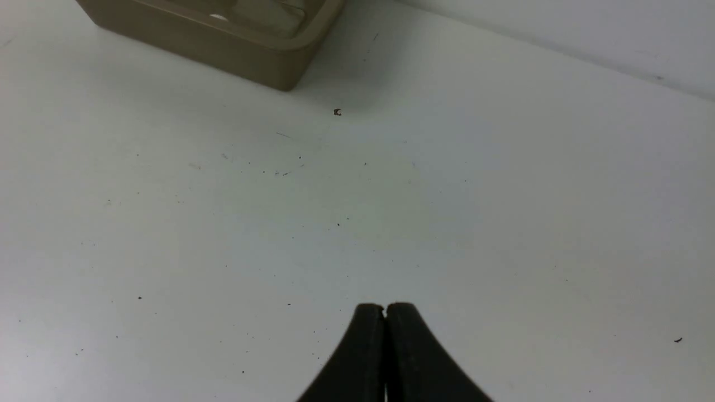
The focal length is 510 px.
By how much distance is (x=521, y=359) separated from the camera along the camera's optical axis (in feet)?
1.371

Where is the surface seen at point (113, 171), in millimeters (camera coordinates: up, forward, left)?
(36, 469, 235)

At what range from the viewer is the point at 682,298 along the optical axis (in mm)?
465

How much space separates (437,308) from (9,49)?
1.685ft

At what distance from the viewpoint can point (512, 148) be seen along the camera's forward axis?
1.763ft

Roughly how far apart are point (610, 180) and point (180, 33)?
0.462 m

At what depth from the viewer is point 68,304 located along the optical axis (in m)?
0.401

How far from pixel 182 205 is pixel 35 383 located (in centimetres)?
17.5

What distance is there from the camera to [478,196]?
1.641 ft

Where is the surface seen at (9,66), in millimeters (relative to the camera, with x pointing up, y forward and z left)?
(148, 520, 368)

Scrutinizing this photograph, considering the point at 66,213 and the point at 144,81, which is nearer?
the point at 66,213

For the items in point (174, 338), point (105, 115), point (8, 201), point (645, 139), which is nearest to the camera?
point (174, 338)

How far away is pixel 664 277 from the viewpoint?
0.475 m

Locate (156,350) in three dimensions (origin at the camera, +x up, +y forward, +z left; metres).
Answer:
(-0.107, 0.390, 0.162)

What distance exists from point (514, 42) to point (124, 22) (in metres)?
0.446

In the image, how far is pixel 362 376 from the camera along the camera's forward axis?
0.273 ft

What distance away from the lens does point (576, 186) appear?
0.521 meters

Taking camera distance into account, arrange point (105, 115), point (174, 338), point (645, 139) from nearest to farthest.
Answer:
1. point (174, 338)
2. point (105, 115)
3. point (645, 139)

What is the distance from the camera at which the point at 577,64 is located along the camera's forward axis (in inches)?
24.39

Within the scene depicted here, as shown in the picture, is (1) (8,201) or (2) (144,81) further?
(2) (144,81)

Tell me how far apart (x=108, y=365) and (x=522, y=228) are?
1.216ft

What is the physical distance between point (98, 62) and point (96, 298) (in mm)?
270

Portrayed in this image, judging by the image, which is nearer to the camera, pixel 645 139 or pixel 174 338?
pixel 174 338
